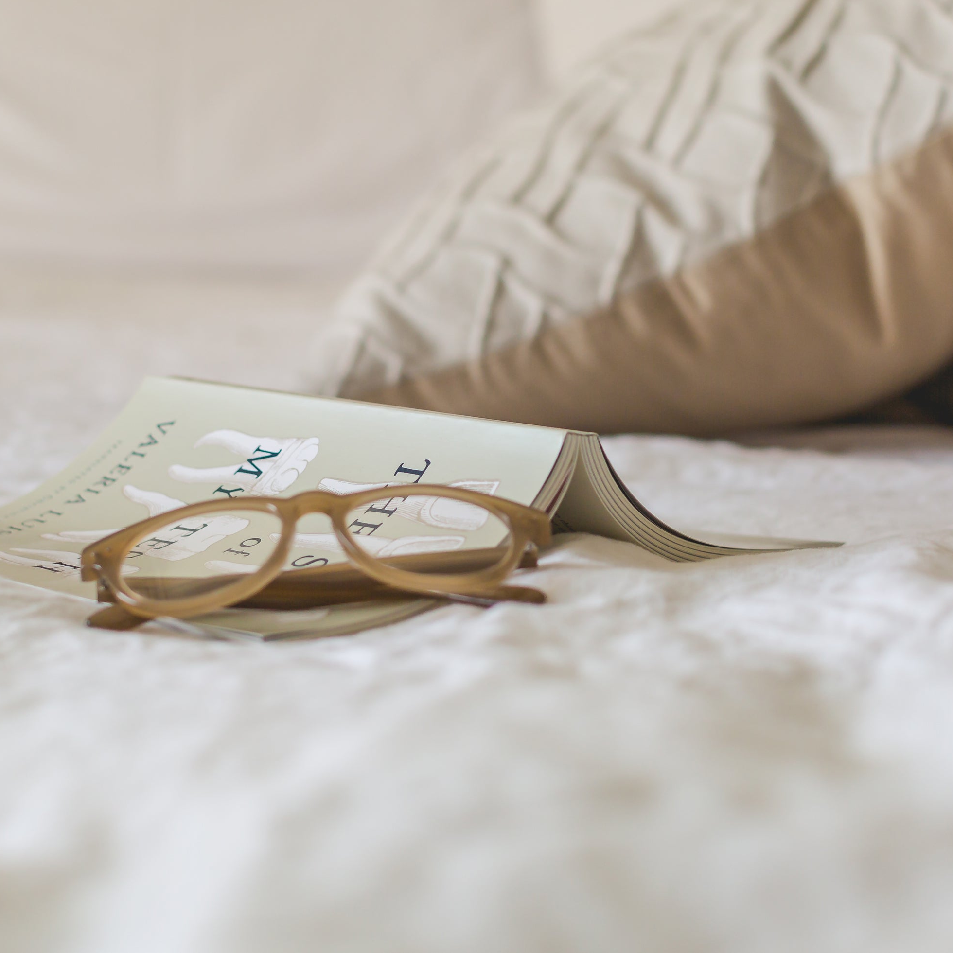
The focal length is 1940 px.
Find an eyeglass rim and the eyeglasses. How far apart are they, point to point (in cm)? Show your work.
Eyeglass rim: pixel (291, 512), depth ≈ 52.6 cm
Eyeglasses: pixel (271, 539), depth ≈ 58.8 cm
Gap in the image plane ≈ 2.1 cm
Depth gap = 58.8 − 52.6 = 6.2 cm
Total distance = √(gap in the image plane² + depth gap²) = √(2.1² + 6.2²) = 6.5 cm
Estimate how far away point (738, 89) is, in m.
0.788
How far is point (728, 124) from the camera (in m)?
0.778
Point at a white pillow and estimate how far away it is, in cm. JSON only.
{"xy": [86, 48], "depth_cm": 140.3}
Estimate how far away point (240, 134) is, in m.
1.379
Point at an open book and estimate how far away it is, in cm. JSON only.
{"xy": [279, 466], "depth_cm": 61.9}
